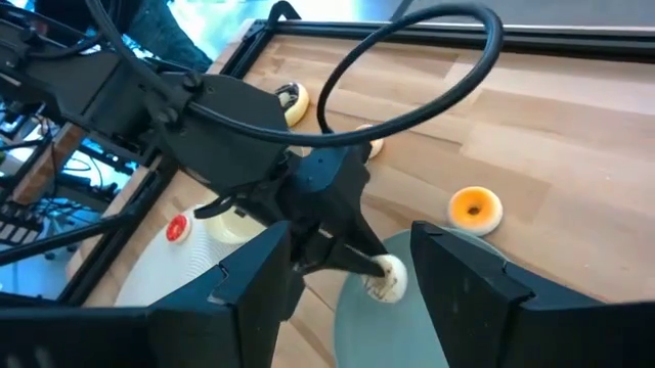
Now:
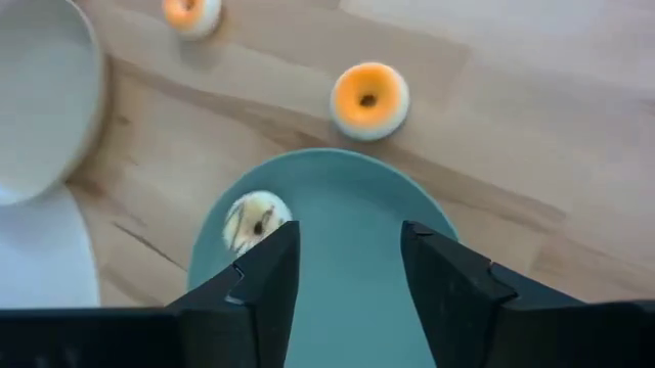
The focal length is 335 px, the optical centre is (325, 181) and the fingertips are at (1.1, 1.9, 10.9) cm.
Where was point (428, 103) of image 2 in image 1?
[517, 218]
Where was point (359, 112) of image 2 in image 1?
[466, 217]
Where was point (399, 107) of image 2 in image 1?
[495, 217]
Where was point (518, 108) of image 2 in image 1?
[588, 229]
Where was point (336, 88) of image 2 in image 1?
[451, 200]
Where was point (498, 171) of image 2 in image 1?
[571, 271]
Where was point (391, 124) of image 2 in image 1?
[488, 227]
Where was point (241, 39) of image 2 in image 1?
[391, 163]
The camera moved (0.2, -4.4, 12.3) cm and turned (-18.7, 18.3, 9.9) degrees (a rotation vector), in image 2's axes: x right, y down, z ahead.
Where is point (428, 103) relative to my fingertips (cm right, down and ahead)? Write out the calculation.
Same point in image 1: (517, 218)
Lens distortion: small
Corrected for the turn = (517, 218) rotated by (18.7, -18.3, -9.9) degrees = (391, 87)
Disparity in x = 391 - 428 = -37 px
Pixels from centre = 391 - 325 = 66 px
Depth = (focal length * move right - pixels from centre * move ahead) / disparity = (335 * 0.2 - 66 * 12.3) / (-37) = (67 - 811.8) / (-37) = -744.8 / (-37) = 20.1 cm
Right of the camera = (x - centre x) * depth / focal length = (428 - 325) * 20.1 / 335 = 6.2 cm
Down from the camera = (y - centre y) * depth / focal length = (103 - 181) * 20.1 / 335 = -4.7 cm
From the fingertips = (right, down, depth) - fingertips = (6.2, -4.7, 20.1) - (1.1, 1.9, 10.9) = (5.1, -6.6, 9.2) cm
Would the fingertips close on that exact spot? no
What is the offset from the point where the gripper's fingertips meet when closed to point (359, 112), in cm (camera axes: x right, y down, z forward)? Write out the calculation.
Same point in image 1: (466, 217)
Lens distortion: small
Corrected for the turn = (466, 217) rotated by (18.7, -18.3, -9.9) degrees = (348, 93)
Disparity in y = 93 - 112 = -19 px
Pixels from centre = 93 - 181 = -88 px
Depth = (focal length * move down - pixels from centre * move ahead) / disparity = (335 * (-4.4) - (-88) * 12.3) / (-19) = (-1474 - (-1082.4)) / (-19) = -391.6 / (-19) = 20.6 cm
Right of the camera = (x - centre x) * depth / focal length = (359 - 325) * 20.6 / 335 = 2.1 cm
Down from the camera = (y - centre y) * depth / focal length = (112 - 181) * 20.6 / 335 = -4.2 cm
From the fingertips = (right, down, depth) - fingertips = (2.1, -4.2, 20.6) - (1.1, 1.9, 10.9) = (1.0, -6.1, 9.7) cm
Would the fingertips close on that exact spot? no
